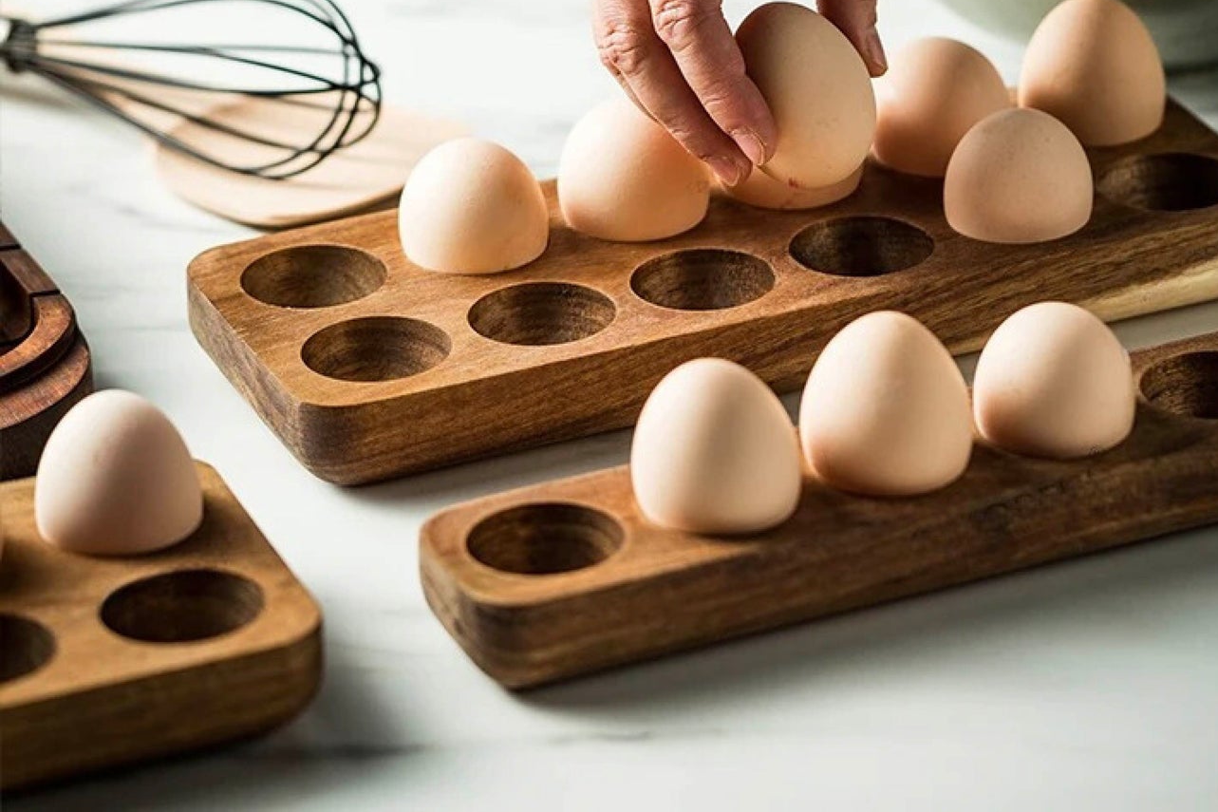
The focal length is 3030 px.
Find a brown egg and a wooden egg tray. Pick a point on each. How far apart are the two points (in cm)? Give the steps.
Brown egg: pixel (810, 93), depth ≈ 83.8 cm
Wooden egg tray: pixel (683, 300), depth ≈ 84.9 cm
Difference in the image plane ≈ 6.8 cm
Depth difference = 84.9 - 83.8 = 1.1 cm
Total distance = sqrt(difference in the image plane^2 + depth difference^2) = sqrt(6.8^2 + 1.1^2) = 6.9 cm
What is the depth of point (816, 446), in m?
0.726
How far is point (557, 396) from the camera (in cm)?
78.8
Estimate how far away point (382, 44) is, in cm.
105.0
